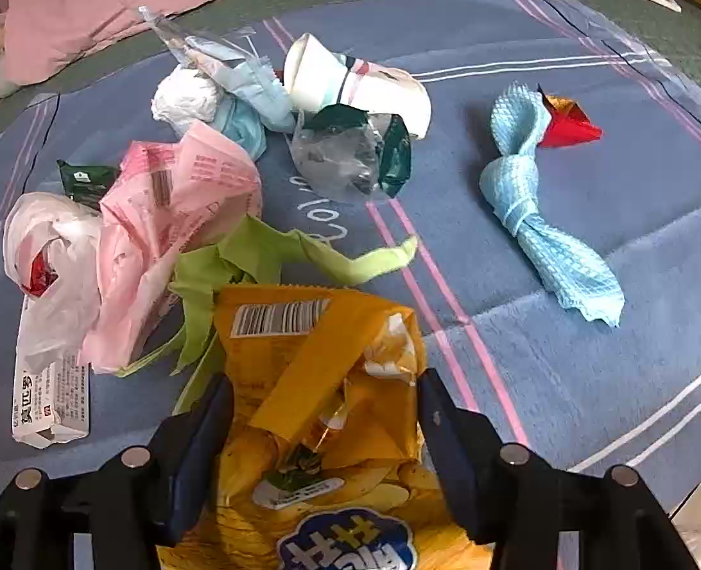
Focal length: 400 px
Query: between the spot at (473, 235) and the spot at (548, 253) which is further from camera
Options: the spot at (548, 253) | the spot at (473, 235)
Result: the spot at (473, 235)
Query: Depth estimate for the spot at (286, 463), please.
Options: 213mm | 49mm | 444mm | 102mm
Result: 102mm
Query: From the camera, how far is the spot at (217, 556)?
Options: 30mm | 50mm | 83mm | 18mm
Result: 83mm
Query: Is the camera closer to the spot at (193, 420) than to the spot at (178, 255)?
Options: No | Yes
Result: Yes
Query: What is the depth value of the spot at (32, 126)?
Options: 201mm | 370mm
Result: 370mm
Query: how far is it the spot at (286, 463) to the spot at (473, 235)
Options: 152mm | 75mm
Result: 152mm
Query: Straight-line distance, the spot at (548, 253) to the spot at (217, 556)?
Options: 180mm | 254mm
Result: 180mm
